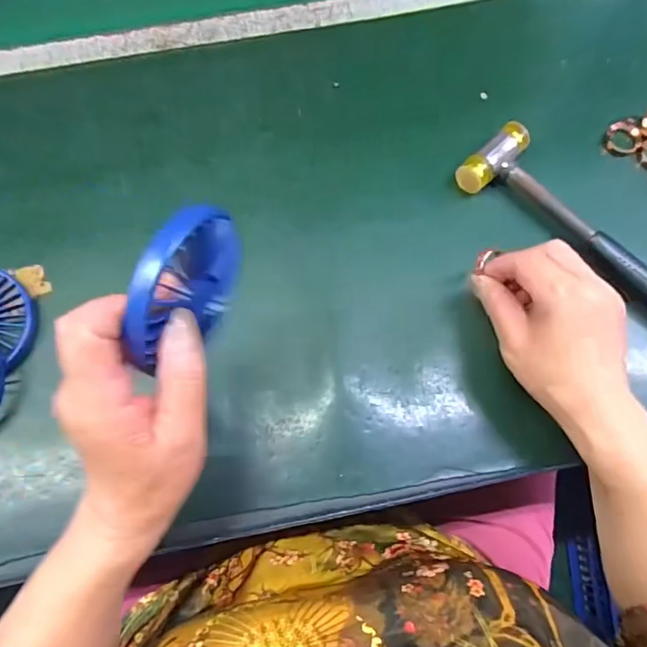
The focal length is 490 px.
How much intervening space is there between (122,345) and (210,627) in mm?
148

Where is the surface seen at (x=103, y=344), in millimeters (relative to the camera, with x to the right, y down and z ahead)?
(-94, 10, 206)

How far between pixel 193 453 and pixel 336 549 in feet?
0.566

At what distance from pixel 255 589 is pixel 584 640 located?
0.195 m

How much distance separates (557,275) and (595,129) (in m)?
0.209

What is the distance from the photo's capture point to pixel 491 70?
45.7 cm

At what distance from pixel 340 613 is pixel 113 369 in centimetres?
16.4

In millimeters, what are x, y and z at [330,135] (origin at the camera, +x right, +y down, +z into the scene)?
(4, -149, 427)

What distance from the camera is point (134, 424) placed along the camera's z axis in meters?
0.215

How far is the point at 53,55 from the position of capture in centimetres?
45.0

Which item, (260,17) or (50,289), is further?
(260,17)

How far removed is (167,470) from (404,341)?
0.220m

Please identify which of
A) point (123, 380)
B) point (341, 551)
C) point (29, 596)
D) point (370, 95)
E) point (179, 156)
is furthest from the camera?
point (370, 95)

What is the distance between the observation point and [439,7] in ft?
1.597

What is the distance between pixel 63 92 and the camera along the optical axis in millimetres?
439

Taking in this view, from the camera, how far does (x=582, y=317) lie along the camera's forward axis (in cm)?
29.3

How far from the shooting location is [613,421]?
0.976 feet

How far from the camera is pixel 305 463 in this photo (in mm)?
337

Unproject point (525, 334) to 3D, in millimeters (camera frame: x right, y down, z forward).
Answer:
(125, 9, 316)

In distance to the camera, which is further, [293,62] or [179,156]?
[293,62]

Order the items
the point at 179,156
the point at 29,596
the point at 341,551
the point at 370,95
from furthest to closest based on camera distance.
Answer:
the point at 370,95
the point at 179,156
the point at 341,551
the point at 29,596

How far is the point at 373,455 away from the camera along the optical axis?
0.343 metres

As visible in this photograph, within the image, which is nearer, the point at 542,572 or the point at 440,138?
the point at 440,138
